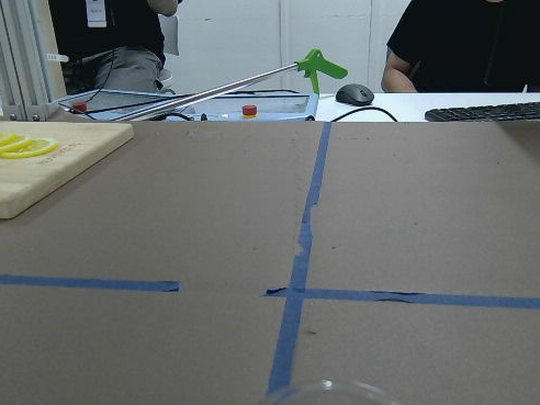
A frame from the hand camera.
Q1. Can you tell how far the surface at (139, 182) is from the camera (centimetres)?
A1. roughly 48.4 cm

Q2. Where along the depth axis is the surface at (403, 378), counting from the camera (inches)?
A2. roughly 9.2 in

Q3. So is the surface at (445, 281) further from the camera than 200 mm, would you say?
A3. yep

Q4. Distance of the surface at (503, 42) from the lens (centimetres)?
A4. roughly 65.3 cm

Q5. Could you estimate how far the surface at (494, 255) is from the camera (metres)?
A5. roughly 0.335 m

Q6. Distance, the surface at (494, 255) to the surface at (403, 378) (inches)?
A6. roughly 5.6 in

